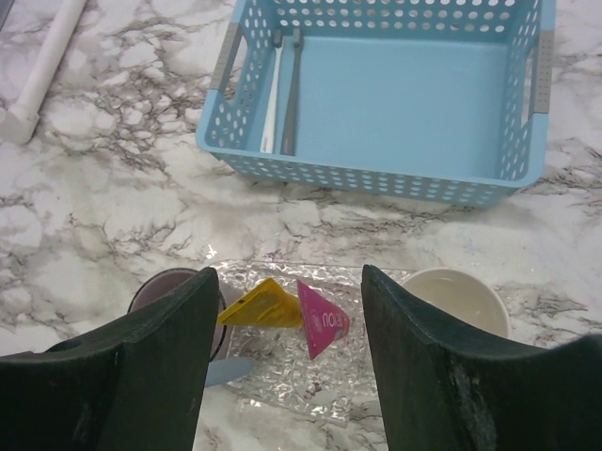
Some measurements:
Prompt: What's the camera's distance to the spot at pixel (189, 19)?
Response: 50.0 centimetres

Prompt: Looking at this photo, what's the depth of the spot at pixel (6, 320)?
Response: 43.2 centimetres

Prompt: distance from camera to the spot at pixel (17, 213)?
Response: 47.0 centimetres

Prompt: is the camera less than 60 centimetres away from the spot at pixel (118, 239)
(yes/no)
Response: Yes

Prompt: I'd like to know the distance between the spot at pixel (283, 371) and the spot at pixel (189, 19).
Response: 47.0 centimetres

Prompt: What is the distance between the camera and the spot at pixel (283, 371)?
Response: 35.5 centimetres

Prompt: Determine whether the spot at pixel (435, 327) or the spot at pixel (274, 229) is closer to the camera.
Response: The spot at pixel (435, 327)

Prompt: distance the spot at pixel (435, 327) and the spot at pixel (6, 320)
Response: 52.5 centimetres

